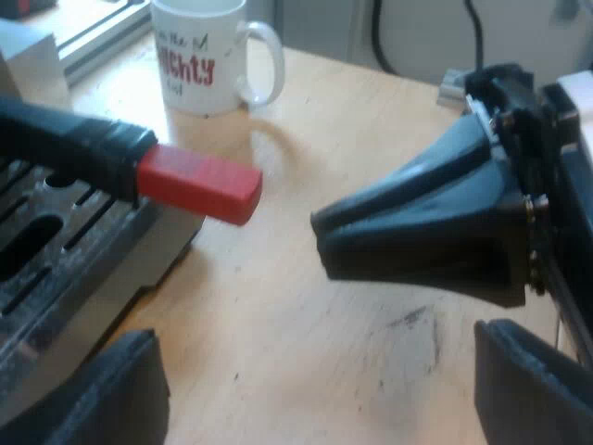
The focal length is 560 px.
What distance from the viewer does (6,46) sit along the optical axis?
0.417m

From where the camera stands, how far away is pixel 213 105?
0.509 m

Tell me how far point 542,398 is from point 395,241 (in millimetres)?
106

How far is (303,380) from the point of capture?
0.327 meters

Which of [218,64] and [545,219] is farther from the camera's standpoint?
[218,64]

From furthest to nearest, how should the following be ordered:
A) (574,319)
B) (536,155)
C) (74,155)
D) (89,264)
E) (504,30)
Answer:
(504,30) → (89,264) → (74,155) → (536,155) → (574,319)

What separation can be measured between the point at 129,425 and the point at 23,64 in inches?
15.98

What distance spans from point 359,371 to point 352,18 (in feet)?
3.997

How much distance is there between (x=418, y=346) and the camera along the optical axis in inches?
13.85

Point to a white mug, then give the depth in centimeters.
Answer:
[208,56], 47.5 centimeters

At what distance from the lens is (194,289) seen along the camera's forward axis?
36.8 centimetres

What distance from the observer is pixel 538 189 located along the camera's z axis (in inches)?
7.04

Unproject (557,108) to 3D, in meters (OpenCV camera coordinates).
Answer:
(0.078, -0.040, 0.174)

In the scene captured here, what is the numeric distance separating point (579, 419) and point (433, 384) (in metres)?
0.265

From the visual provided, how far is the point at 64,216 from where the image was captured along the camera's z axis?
33.0 cm

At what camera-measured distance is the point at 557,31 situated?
4.167 feet

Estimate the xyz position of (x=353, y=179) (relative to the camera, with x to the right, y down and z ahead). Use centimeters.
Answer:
(4.1, -4.8, 46.6)
